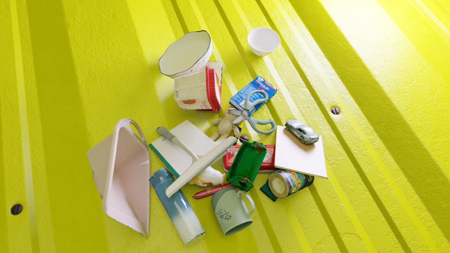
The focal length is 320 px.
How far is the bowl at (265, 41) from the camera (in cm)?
116.8
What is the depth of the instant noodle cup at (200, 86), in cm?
95.8
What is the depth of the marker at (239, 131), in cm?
101.9
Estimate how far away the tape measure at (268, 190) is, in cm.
92.8
